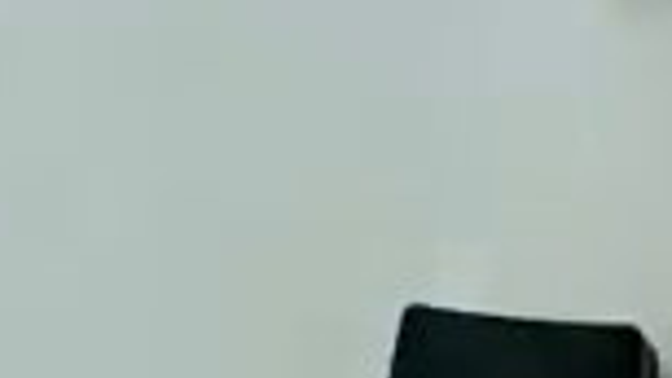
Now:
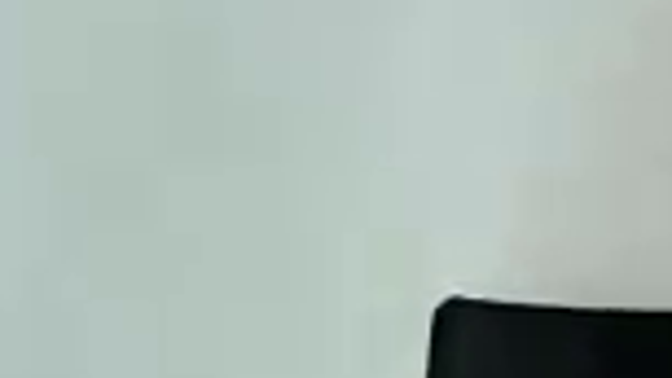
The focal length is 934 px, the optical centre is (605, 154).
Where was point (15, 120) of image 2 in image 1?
[147, 155]
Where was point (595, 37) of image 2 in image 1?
[556, 113]
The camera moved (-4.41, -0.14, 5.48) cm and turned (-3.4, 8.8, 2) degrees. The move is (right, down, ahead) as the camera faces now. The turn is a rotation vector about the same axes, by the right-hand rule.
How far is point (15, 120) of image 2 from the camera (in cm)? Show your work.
In image 1: (147, 155)
Lens distortion: too large to triangulate
Estimated depth ≈ 15.9 cm
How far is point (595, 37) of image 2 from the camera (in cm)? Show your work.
In image 1: (556, 113)
Lens distortion: small
With the camera's turn undone = (556, 113) rotated by (3.4, -8.8, -2) degrees = (407, 60)
Disparity in x = 407 − 595 = -188 px
Pixels from centre = 407 − 605 = -198 px
Depth = (focal length × move right − pixels from centre × move ahead) / disparity = (934 × (-4.41) − (-198) × 5.48) / (-188) = (-4118.94 − (-1085.04)) / (-188) = -3033.9 / (-188) = 16.1 cm
